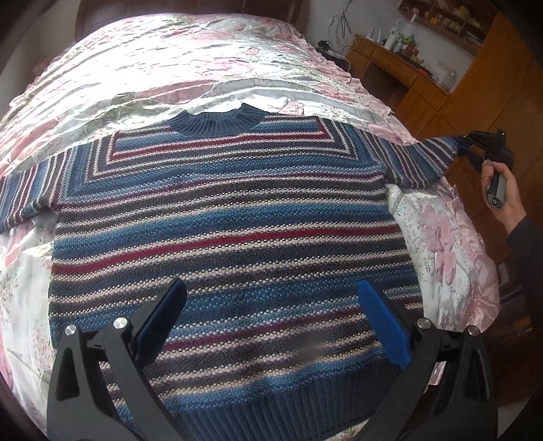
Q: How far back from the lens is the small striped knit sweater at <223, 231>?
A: 24 centimeters
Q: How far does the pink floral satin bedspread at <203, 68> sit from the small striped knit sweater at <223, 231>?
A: 58 centimeters
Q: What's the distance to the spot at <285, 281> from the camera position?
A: 22 centimeters
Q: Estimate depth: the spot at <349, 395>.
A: 17 centimeters
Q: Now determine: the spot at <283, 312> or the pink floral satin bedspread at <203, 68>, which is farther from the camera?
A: the pink floral satin bedspread at <203, 68>
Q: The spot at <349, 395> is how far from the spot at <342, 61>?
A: 205 centimeters
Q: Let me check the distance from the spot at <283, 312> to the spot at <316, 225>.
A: 12 centimeters
